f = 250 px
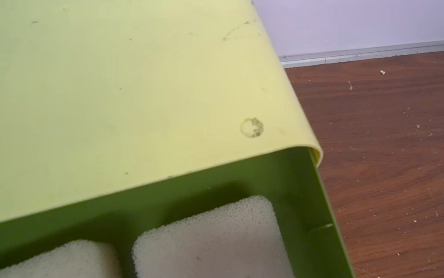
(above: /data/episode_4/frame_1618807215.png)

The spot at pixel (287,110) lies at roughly eleven centimetres from the camera.
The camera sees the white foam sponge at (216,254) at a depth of twelve centimetres.
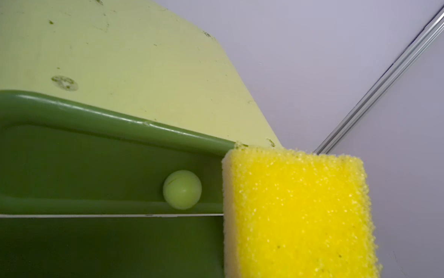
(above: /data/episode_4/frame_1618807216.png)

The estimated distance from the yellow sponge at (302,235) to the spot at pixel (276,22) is forty-six centimetres.
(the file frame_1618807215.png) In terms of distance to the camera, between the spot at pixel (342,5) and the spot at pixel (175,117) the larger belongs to the spot at pixel (342,5).
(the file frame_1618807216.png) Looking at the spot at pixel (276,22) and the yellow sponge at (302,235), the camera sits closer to the yellow sponge at (302,235).
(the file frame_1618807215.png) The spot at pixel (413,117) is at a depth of thirty-eight centimetres.
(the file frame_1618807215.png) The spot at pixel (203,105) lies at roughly eleven centimetres from the camera.
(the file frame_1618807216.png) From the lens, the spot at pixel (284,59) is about fifty-three centimetres away.
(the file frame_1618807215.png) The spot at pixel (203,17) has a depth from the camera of fourteen centimetres.
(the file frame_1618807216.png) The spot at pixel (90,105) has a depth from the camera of thirteen centimetres.
